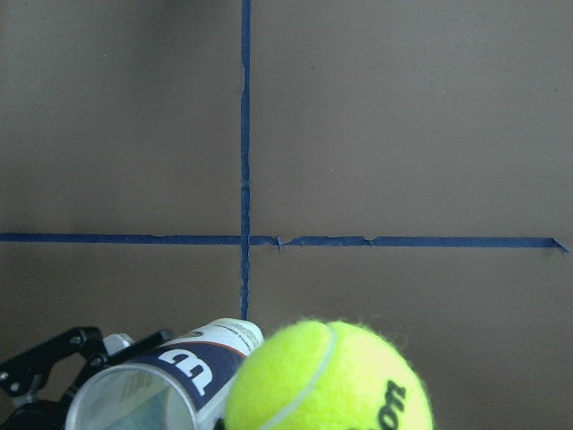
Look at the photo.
Please estimate how far the point at <176, 281> lies from the point at <361, 70>. [m]
0.302 m

What is the depth value of the point at <482, 73>? [m]
0.421 m

Can you measure the point at <127, 268> to the point at <482, 73>? [m]
0.431 m

